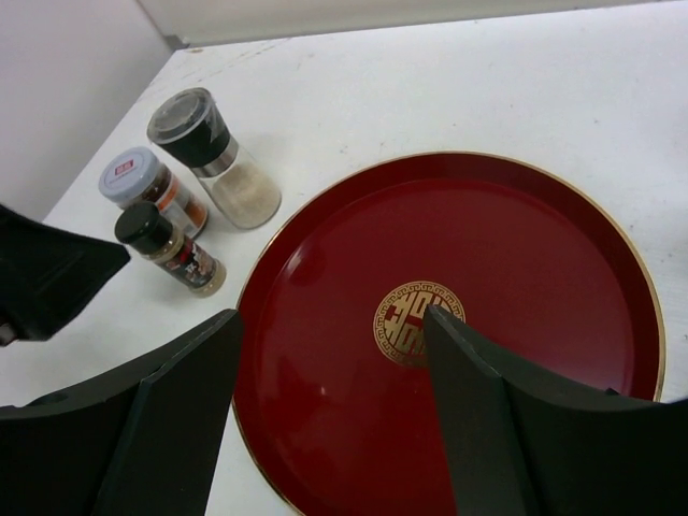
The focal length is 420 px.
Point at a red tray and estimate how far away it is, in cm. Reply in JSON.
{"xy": [486, 237], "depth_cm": 33.9}
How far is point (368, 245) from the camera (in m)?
0.374
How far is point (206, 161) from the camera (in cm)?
36.2
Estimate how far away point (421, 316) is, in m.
0.323
